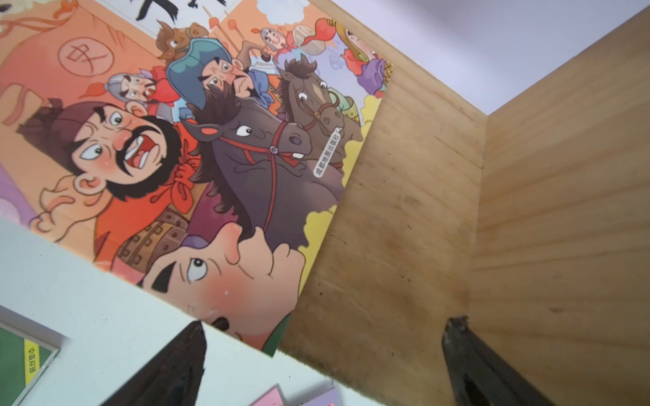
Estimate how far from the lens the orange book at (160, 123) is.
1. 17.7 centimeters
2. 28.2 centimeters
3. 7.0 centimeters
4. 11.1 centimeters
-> 4. 11.1 centimeters
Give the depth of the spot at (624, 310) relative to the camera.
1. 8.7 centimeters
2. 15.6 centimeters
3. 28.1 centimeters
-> 1. 8.7 centimeters
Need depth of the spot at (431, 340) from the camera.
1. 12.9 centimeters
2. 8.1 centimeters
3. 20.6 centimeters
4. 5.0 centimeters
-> 1. 12.9 centimeters
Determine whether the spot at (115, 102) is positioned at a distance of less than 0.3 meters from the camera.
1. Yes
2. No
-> 1. Yes
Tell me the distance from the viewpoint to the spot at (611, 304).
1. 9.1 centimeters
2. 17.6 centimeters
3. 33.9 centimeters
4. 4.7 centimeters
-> 1. 9.1 centimeters
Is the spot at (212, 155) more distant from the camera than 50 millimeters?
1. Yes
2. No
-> 1. Yes
